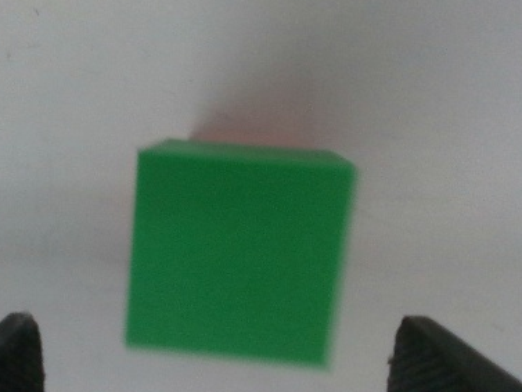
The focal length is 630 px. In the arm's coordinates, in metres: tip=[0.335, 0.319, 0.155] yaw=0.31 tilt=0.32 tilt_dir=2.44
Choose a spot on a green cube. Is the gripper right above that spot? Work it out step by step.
Green cube: pixel (238, 251)
Spot straight below the gripper: (234, 310)
Offset right in the picture ≈ 0.001 m
Offset up in the picture ≈ 0.016 m
Picture right, in the arm's axes = (cos(yaw), sin(yaw)) = (cos(0.31), sin(0.31)) = (0.952, 0.305)
Picture up, in the arm's axes = (-sin(yaw), cos(yaw)) = (-0.305, 0.952)
Move = offset right * picture right + offset up * picture up = 0.001 * (0.952, 0.305) + 0.016 * (-0.305, 0.952) = (-0.004, 0.016) m
Target = tip + move = (0.335, 0.319) + (-0.004, 0.016) = (0.331, 0.335) m
Distance to move = sqrt((-0.004)^2 + 0.016^2) = 0.016 m
Lined up (within 0.02 m)? 0.016 < 0.02, so yes
